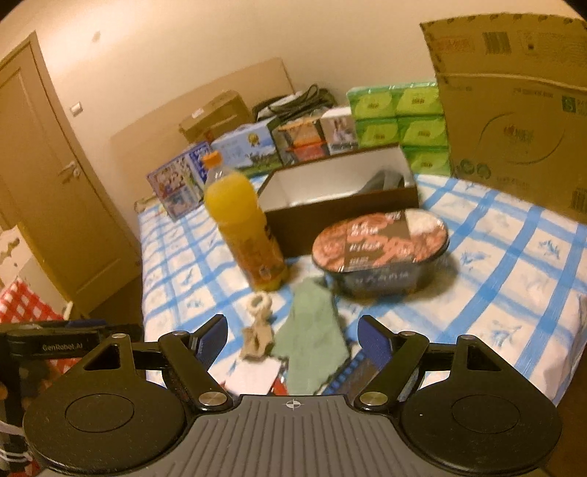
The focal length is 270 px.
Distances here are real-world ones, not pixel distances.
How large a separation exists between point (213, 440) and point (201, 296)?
580mm

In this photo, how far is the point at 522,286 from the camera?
0.31 meters

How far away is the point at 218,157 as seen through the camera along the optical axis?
1.330 ft

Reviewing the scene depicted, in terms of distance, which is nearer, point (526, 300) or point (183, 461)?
point (183, 461)

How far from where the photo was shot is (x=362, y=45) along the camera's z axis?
1095 mm

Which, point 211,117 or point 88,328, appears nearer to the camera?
point 88,328

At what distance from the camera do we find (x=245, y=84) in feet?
5.49

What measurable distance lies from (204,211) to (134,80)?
4.133 feet

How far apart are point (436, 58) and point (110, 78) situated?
1.88 metres

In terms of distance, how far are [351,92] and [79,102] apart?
1.77 metres

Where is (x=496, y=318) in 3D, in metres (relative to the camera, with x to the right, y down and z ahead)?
(0.288, 0.091, 0.301)

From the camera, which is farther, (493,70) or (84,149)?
(84,149)

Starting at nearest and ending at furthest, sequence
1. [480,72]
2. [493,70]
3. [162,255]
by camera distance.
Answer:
[493,70]
[480,72]
[162,255]

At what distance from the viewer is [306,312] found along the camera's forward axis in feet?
1.21

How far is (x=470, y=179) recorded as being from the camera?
0.56 metres

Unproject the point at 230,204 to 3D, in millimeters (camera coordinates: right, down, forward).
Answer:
(-100, -80, 429)

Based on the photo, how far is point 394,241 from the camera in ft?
1.25

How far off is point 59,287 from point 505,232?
5.814 feet

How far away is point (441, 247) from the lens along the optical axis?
1.115ft

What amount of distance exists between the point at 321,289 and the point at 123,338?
0.32 meters

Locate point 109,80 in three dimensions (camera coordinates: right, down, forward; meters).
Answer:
(-1.219, -1.154, 1.243)

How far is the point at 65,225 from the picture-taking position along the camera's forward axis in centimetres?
145.6

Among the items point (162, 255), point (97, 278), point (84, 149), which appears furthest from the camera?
point (97, 278)
